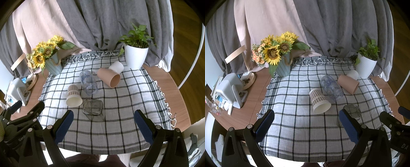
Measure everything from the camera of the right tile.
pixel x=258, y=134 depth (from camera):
5.6 cm
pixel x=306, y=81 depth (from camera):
46.7 cm
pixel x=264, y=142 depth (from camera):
23.0 cm
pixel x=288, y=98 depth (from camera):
38.9 cm
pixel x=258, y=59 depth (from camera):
29.9 cm
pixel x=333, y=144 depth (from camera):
22.9 cm
